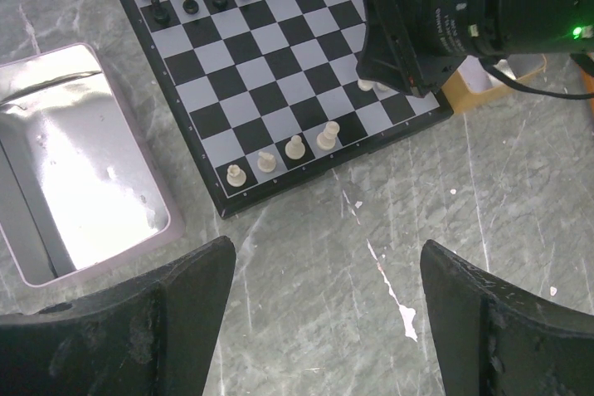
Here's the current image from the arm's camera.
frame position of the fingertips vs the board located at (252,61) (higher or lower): lower
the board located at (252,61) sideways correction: left by 91 mm
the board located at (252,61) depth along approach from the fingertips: 273 mm
